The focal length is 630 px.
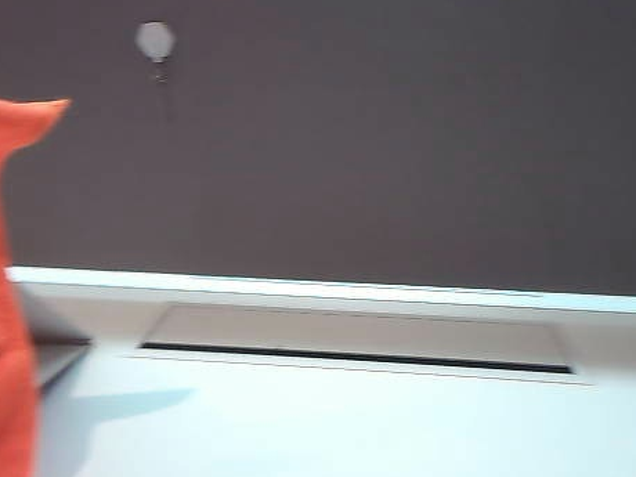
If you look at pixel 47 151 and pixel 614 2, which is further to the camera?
pixel 47 151

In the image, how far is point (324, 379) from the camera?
495 millimetres

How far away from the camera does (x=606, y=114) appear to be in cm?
55.5

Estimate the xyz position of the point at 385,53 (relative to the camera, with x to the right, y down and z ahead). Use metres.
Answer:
(0.060, -0.164, 0.564)

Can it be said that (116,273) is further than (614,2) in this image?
Yes

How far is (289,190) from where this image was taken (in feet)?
2.019

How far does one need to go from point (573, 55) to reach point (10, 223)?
1.860 feet

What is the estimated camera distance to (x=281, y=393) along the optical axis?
18.78 inches

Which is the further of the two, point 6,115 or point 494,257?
point 494,257

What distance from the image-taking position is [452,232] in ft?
1.994

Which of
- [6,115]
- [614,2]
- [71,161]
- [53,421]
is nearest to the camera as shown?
[6,115]

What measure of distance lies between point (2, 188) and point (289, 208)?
29.1 centimetres

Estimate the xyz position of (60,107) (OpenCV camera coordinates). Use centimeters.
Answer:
(-13.6, -6.9, 34.6)

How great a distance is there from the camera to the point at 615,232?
23.12 inches

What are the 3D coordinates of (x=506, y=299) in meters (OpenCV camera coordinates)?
(0.190, 0.061, 0.623)

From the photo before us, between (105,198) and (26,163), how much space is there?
0.082 meters

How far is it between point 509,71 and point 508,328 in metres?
0.233

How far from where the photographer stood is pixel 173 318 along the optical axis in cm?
60.1

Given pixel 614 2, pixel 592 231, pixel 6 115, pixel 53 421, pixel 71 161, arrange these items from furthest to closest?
pixel 71 161
pixel 592 231
pixel 614 2
pixel 53 421
pixel 6 115

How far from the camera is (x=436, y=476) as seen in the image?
38.3 centimetres

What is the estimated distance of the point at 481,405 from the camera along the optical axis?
0.458m

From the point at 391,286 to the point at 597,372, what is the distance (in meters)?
0.212

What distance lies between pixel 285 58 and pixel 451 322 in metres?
0.289
